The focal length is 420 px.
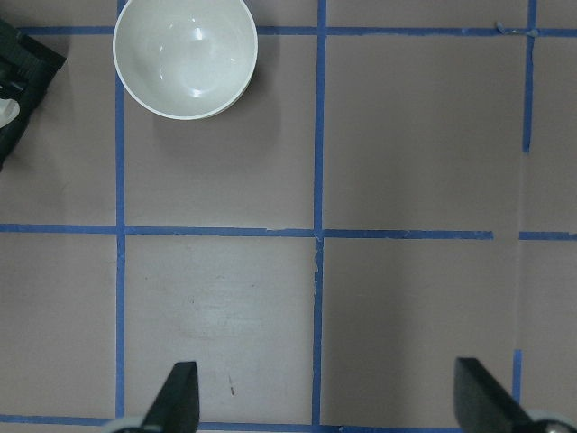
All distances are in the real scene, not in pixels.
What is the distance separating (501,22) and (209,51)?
1.126ft

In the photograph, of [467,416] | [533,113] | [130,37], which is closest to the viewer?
[467,416]

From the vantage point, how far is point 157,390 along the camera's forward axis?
0.511m

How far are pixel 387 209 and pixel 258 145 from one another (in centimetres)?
17.1

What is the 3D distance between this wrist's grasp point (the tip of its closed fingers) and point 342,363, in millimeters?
367

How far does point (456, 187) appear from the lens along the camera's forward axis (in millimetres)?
494

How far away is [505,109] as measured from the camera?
0.490m

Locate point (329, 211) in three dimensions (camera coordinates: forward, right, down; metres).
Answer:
(0.499, 0.046, -0.008)

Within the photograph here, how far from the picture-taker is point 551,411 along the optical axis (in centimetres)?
50.1

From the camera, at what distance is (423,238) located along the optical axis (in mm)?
497

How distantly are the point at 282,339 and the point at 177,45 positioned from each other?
14.49 inches

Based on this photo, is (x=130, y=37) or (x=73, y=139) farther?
(x=73, y=139)

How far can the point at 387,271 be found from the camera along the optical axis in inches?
19.67

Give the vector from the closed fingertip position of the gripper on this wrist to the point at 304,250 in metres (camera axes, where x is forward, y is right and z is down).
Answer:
(0.341, 0.004, -0.019)

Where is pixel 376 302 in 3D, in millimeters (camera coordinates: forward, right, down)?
(501, 102, 101)

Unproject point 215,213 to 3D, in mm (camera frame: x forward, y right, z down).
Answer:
(503, -91, -6)

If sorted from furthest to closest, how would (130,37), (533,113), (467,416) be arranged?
(533,113), (130,37), (467,416)

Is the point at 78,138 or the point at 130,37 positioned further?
the point at 78,138

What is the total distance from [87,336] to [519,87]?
597 mm

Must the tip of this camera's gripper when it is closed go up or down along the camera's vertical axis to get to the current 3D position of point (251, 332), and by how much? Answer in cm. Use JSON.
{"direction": "down", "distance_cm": 8.1}

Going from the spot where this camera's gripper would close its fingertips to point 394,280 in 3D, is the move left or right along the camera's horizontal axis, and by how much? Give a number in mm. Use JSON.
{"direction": "right", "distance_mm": 111}

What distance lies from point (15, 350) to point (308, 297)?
1.206 ft

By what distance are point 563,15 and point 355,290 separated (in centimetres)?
40.3

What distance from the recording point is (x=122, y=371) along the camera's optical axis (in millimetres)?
512

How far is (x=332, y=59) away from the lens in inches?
19.42

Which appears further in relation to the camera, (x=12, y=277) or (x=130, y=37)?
(x=12, y=277)

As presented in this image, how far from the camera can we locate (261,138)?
49.9 centimetres
